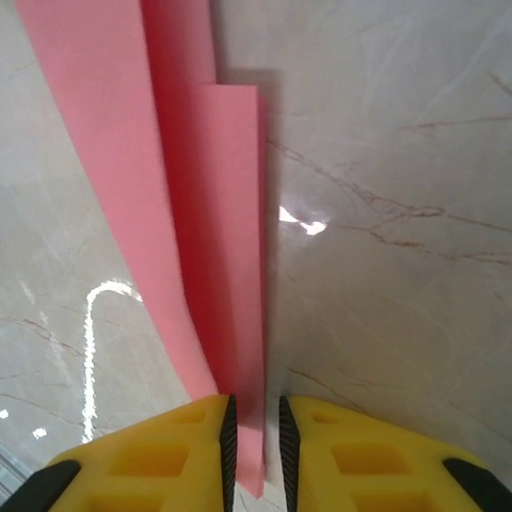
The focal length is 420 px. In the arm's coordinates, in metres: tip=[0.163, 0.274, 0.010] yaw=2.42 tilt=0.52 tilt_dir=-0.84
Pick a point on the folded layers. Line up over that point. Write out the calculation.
Folded layers: pixel (226, 245)
Spot straight below the gripper: (261, 412)
Error right in the image ≈ -0.007 m
Error up in the image ≈ 0.039 m
Image right, in the arm's axes = (cos(yaw), sin(yaw)) = (cos(2.42), sin(2.42)) = (-0.751, 0.661)
Image up, in the arm's axes = (-sin(yaw), cos(yaw)) = (-0.661, -0.751)
Move = error right × image right + error up × image up = -0.007 × (-0.751, 0.661) + 0.039 × (-0.661, -0.751) = (-0.021, -0.034) m
New position = tip + move = (0.163, 0.274) + (-0.021, -0.034) = (0.142, 0.240) m
Distance to move = √((-0.021)² + (-0.034)²) = 0.040 m
Lined up before moving (within 0.02 m)? 0.040 ≥ 0.02, so no
